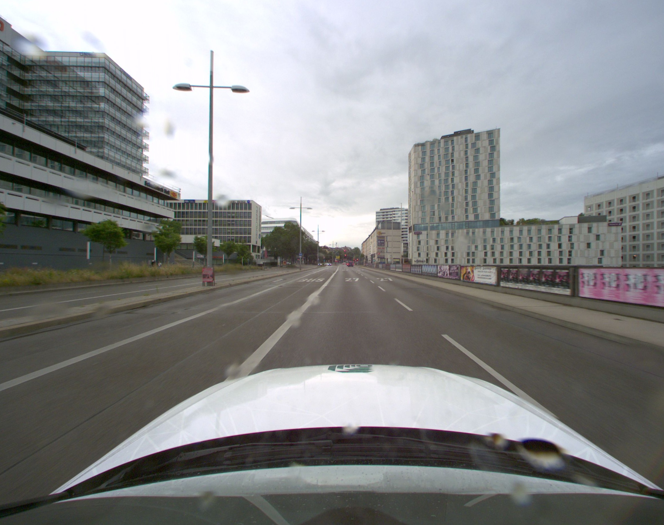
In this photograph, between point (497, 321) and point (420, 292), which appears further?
point (420, 292)

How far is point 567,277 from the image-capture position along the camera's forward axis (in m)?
8.23

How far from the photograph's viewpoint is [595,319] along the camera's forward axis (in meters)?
5.98

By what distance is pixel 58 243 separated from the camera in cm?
4103

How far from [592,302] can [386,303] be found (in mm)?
5994

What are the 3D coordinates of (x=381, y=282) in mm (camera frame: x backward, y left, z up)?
(-19925, -3692, -1478)

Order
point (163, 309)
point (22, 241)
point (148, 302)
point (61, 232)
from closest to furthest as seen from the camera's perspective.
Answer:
1. point (163, 309)
2. point (148, 302)
3. point (22, 241)
4. point (61, 232)

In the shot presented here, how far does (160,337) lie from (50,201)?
47843 millimetres

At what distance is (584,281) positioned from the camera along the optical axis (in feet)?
24.7

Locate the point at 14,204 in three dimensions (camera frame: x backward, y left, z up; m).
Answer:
(-34.42, 37.64, 6.75)

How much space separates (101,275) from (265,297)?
66.9 ft

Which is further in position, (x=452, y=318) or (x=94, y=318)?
(x=94, y=318)

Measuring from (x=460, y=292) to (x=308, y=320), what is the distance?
8.14 metres

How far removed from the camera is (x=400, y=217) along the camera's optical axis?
3476 centimetres

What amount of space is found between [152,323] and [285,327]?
12.2ft

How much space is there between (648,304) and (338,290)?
1160 cm

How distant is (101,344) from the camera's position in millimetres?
5640

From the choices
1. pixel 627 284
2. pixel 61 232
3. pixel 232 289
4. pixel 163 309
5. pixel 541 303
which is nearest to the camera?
pixel 627 284

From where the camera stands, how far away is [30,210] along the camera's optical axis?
3617 centimetres

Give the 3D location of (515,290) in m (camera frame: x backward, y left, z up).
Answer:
(-10.86, -7.63, -1.14)

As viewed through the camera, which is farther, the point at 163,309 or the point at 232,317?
the point at 163,309

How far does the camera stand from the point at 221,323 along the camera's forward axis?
23.5 ft

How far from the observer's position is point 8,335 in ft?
21.1
